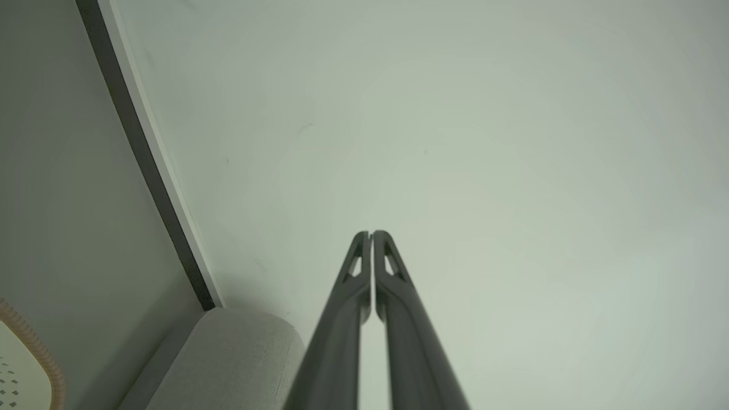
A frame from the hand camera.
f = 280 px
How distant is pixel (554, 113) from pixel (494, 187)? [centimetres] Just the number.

17.2

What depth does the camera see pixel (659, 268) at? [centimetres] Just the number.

64.2

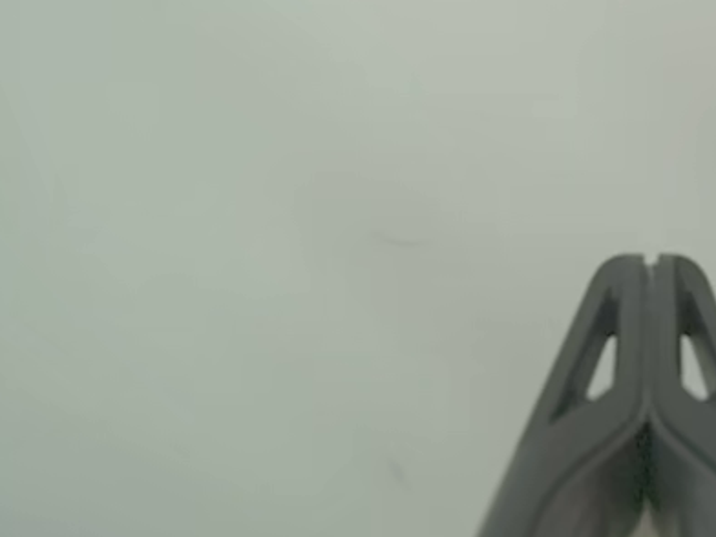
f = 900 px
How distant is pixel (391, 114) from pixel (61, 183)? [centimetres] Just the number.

25.3

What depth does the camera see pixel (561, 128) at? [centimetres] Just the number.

61.0

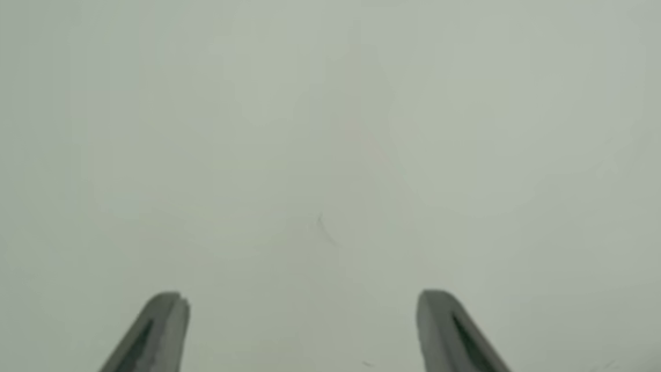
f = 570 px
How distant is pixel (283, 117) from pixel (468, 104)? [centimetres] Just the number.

17.9

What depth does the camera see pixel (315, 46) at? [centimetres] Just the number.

53.1

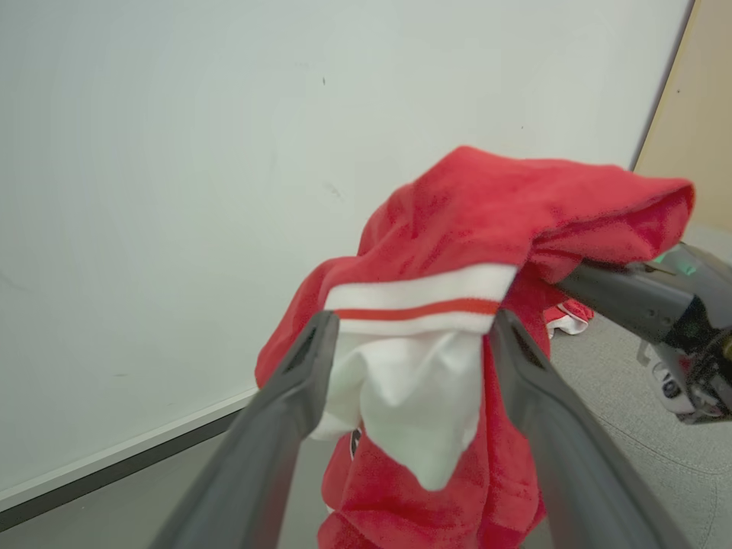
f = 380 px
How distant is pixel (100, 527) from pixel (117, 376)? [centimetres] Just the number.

22.4

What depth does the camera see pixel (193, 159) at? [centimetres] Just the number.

49.4

